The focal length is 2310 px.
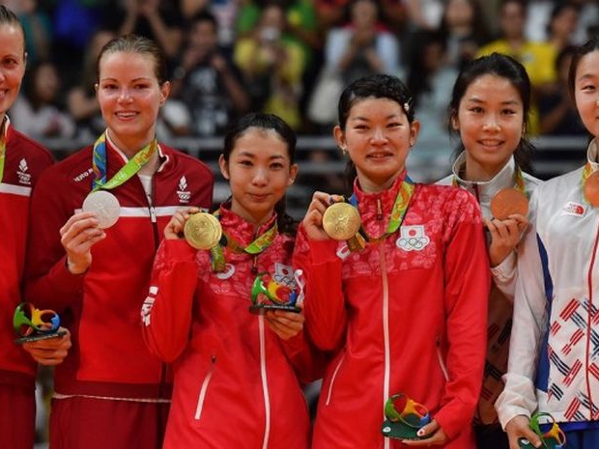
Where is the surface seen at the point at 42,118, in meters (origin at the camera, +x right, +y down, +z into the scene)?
(-2.24, -0.93, 20.14)

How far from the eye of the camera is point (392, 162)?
353 inches

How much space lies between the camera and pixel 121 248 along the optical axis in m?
9.38

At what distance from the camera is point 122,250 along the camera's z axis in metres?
9.38

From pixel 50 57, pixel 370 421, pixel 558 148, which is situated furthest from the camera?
pixel 50 57

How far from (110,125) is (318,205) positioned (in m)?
1.34

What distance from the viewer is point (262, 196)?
925 cm

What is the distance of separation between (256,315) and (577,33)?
440 inches

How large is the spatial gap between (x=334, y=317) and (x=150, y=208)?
3.90ft

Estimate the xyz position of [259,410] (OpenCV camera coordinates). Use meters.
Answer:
(-0.15, 0.70, 8.70)

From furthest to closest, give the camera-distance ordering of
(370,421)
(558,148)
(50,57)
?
(50,57)
(558,148)
(370,421)

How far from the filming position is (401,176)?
905 centimetres

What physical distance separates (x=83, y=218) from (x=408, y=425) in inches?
59.2

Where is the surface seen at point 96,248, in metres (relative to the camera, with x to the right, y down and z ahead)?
(-0.82, 0.10, 9.37)

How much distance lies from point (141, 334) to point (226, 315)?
1.80 ft

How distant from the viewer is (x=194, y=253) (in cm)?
883

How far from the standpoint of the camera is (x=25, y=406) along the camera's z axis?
31.1 feet

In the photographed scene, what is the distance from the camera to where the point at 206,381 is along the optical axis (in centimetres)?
881

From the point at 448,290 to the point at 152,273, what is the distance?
1.24 metres

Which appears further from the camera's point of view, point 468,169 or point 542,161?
point 542,161

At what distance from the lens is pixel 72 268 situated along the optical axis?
357 inches

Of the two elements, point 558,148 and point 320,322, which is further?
point 558,148

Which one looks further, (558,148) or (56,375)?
(558,148)
